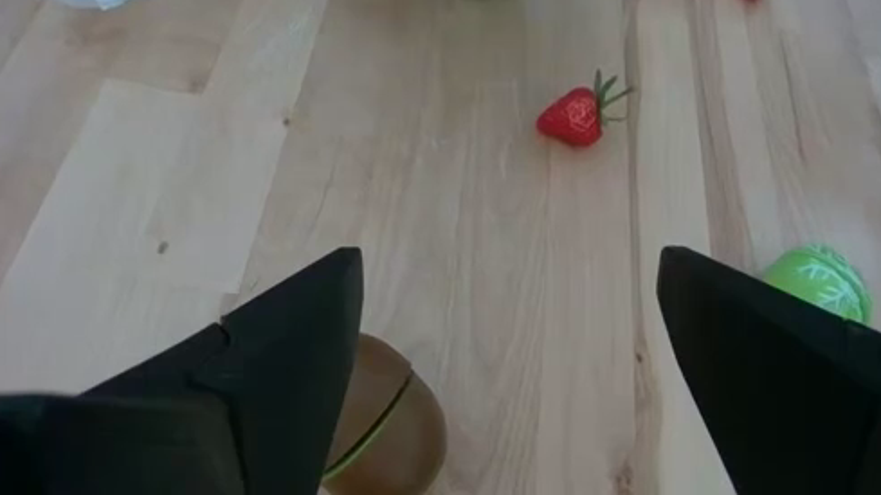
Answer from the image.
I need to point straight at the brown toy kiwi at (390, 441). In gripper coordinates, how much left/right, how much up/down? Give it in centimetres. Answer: 3.6 cm left, 10.1 cm down
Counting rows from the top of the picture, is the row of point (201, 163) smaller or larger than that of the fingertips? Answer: smaller
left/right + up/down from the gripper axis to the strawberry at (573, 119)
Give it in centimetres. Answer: 4.8 cm right, 2.2 cm down
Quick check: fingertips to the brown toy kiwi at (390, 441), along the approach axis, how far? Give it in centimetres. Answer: roughly 6.3 cm
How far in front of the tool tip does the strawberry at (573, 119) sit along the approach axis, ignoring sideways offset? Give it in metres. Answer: roughly 0.206 m
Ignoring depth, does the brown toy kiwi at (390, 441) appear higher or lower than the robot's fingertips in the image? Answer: lower
